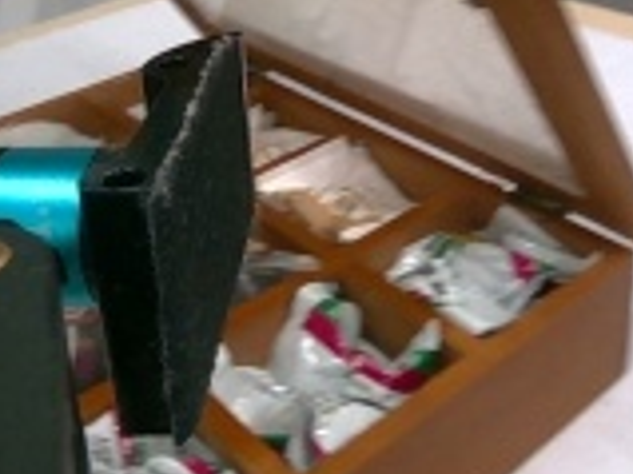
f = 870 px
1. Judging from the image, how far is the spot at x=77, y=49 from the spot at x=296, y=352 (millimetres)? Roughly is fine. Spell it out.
four hundred eight millimetres
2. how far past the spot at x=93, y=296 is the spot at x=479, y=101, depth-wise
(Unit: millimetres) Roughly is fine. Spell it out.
one hundred seventy-two millimetres
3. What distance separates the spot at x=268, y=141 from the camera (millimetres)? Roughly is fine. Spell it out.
three hundred fifty-two millimetres
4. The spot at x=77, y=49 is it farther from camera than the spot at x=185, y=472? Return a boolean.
true
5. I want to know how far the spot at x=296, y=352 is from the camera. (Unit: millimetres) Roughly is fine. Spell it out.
two hundred fifty-three millimetres
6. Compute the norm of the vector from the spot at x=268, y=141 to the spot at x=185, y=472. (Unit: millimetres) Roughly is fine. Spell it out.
one hundred sixty-six millimetres
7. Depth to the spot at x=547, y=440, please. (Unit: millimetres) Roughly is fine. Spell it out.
two hundred sixty-eight millimetres
